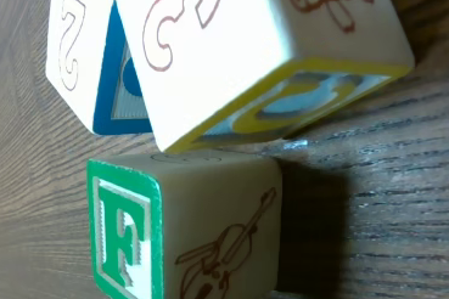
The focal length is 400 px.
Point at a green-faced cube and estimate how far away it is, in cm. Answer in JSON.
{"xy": [185, 208], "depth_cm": 6.8}
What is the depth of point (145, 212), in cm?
6.9
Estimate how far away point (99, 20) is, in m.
0.074
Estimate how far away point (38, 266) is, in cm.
24.2
